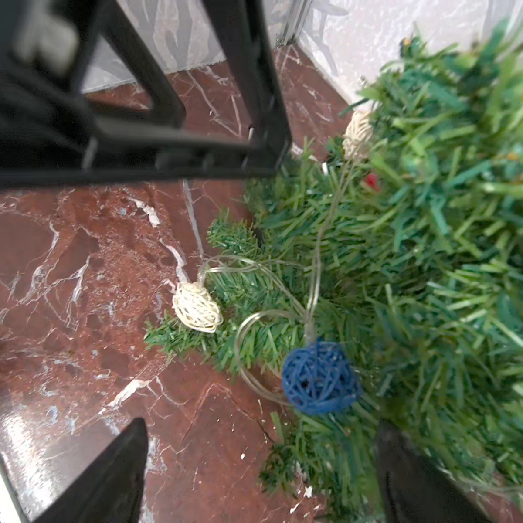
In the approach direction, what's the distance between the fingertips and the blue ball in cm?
2.1

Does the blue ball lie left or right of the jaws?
right

